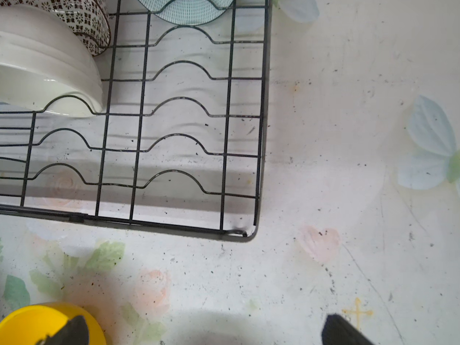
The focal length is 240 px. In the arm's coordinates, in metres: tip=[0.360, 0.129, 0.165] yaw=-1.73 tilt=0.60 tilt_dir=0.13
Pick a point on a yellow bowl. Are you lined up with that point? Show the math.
Yellow bowl: pixel (34, 322)
Going straight down, the gripper lands at: (232, 260)
Error right in the image ≈ -0.182 m
Error up in the image ≈ -0.052 m
Image right, in the arm's axes = (cos(yaw), sin(yaw)) = (cos(-1.73), sin(-1.73)) = (-0.159, -0.987)
Image up, in the arm's axes = (-sin(yaw), cos(yaw)) = (0.987, -0.159)
Move = error right * image right + error up * image up = -0.182 * (-0.159, -0.987) + (-0.052) * (0.987, -0.159) = (-0.022, 0.188) m
Goal = tip + move = (0.360, 0.129) + (-0.022, 0.188) = (0.338, 0.317) m
Length of the move = sqrt((-0.022)^2 + 0.188^2) = 0.189 m
Lined up (within 0.02 m)? 0.189 >= 0.02, so no
